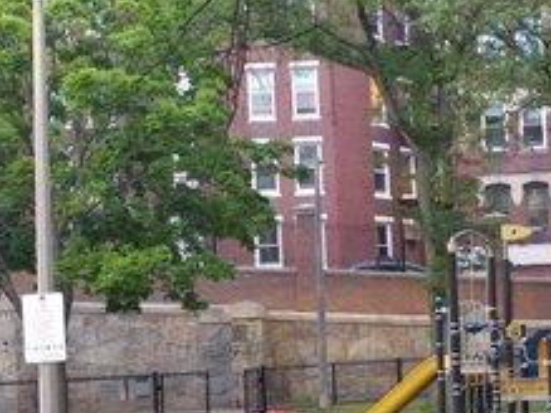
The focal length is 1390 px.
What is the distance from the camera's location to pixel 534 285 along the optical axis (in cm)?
4159

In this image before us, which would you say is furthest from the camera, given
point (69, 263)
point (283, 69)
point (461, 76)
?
point (283, 69)

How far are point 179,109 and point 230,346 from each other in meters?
15.1

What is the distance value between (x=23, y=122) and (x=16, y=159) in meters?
0.79

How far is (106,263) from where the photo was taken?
23205mm

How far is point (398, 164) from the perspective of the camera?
5622 cm

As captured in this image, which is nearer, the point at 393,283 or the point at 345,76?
the point at 393,283

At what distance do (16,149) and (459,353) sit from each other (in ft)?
29.1

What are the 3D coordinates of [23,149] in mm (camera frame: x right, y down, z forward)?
(-4346, -970, 24954)

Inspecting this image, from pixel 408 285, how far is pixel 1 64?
19.0 m

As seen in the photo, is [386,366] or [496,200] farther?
[496,200]

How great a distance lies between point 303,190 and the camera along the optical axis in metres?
55.1

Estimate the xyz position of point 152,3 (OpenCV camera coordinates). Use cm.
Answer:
(-214, -355, 2509)

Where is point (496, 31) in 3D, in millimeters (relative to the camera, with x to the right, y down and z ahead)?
(5042, -3996, 31593)

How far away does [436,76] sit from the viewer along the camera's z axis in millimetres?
32428

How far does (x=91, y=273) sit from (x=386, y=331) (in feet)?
56.0

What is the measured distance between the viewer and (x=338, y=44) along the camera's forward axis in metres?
33.3

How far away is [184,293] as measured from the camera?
1023 inches

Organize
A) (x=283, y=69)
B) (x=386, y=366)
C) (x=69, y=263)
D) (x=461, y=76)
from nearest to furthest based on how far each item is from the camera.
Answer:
(x=69, y=263) → (x=461, y=76) → (x=386, y=366) → (x=283, y=69)

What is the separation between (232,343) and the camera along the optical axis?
37.8m

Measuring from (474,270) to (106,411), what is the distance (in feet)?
36.0

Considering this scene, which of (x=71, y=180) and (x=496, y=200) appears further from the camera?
(x=496, y=200)

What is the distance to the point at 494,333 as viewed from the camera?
71.3 feet
